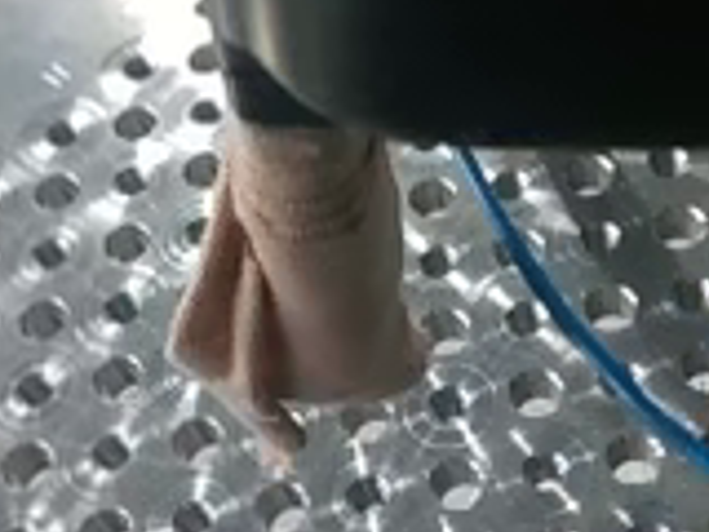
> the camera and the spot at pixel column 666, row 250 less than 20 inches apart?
Yep
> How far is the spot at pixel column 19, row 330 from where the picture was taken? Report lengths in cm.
Roughly 24.7 centimeters.
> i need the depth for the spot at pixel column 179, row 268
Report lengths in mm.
Somewhere near 247 millimeters.
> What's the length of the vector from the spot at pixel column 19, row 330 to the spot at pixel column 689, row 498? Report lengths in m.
0.121 meters
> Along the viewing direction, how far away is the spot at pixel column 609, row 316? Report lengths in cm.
That's 22.2 centimeters.
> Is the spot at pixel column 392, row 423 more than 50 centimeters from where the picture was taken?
Nope
